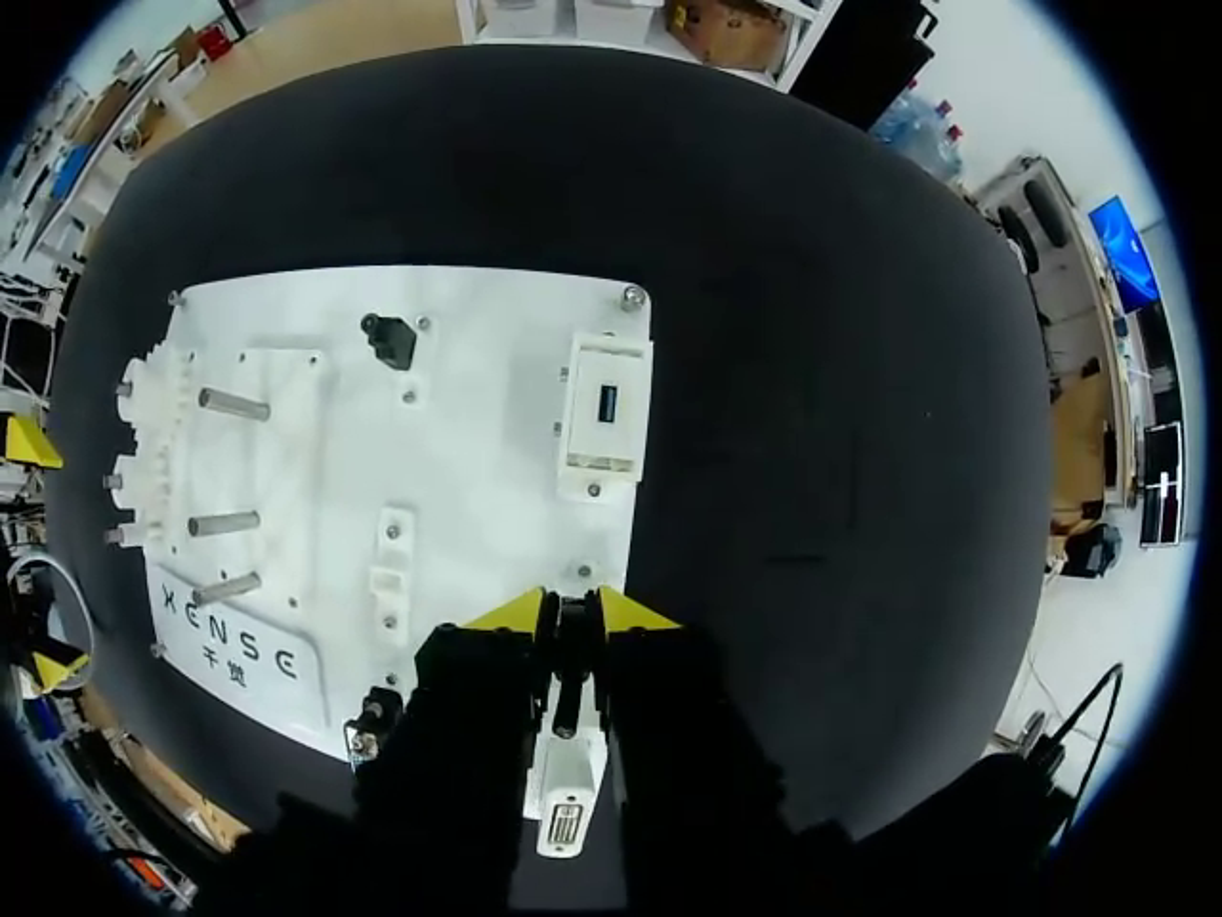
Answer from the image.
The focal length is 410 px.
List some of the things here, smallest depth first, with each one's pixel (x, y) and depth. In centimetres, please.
1. black plastic part: [392, 341], 11.9 cm
2. white rectangular socket: [606, 415], 13.6 cm
3. white assembly board: [329, 470], 14.6 cm

